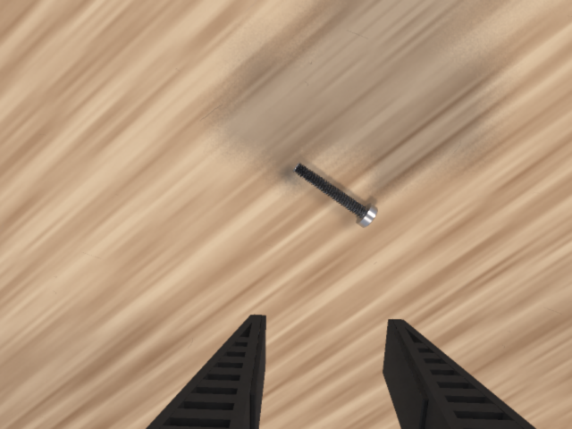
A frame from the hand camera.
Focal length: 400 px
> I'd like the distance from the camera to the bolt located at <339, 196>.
17.9 cm.
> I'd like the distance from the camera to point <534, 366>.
20.4 cm.
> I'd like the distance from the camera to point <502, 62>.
17.1 cm.
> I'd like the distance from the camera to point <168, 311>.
20.3 cm.
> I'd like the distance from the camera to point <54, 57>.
17.7 cm.
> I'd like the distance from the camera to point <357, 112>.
17.8 cm.
